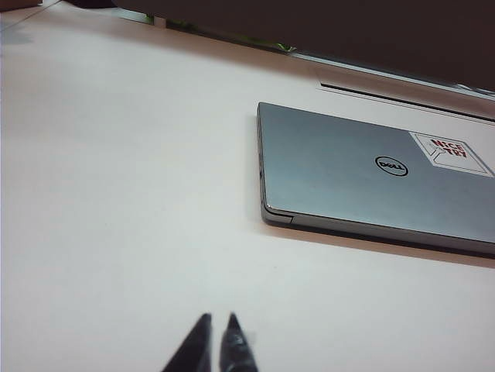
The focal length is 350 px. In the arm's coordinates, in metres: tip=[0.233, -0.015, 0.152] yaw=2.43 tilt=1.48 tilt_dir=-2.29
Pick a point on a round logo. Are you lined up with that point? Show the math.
Round logo: at (389, 164)
Going straight down, the gripper lands: below the picture
Error right in the picture ~ 0.194 m
Error up in the picture ~ 0.320 m
Picture right, in the arm's axes = (cos(yaw), sin(yaw)) = (cos(2.43), sin(2.43)) = (-0.757, 0.653)
Picture up, in the arm's axes = (-sin(yaw), cos(yaw)) = (-0.653, -0.757)
Move = error right * picture right + error up * picture up = 0.194 * (-0.757, 0.653) + 0.320 * (-0.653, -0.757) = (-0.356, -0.116) m
Target = tip + move = (0.233, -0.015) + (-0.356, -0.116) = (-0.123, -0.131) m
Length of the move = sqrt((-0.356)**2 + (-0.116)**2) = 0.374 m
Lined up (within 0.02 m)? 0.374 >= 0.02, so no
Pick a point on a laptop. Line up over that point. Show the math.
Laptop: at (339, 176)
Going straight down, the gripper lands: below the picture
Error right in the picture ~ 0.121 m
Error up in the picture ~ 0.273 m
Picture right, in the arm's axes = (cos(yaw), sin(yaw)) = (cos(2.43), sin(2.43)) = (-0.757, 0.653)
Picture up, in the arm's axes = (-sin(yaw), cos(yaw)) = (-0.653, -0.757)
Move = error right * picture right + error up * picture up = 0.121 * (-0.757, 0.653) + 0.273 * (-0.653, -0.757) = (-0.270, -0.128) m
Target = tip + move = (0.233, -0.015) + (-0.270, -0.128) = (-0.037, -0.143) m
Length of the move = sqrt((-0.270)**2 + (-0.128)**2) = 0.299 m
Already lined up (within 0.02 m)? 0.299 >= 0.02, so no
